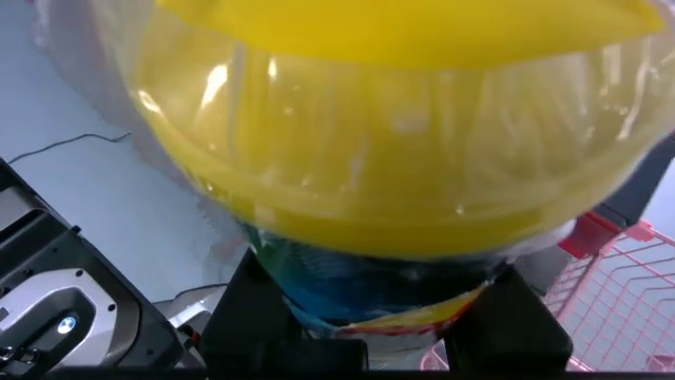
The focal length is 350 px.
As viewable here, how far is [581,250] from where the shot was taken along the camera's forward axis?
0.885 ft

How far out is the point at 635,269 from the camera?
483mm

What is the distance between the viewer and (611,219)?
246 mm
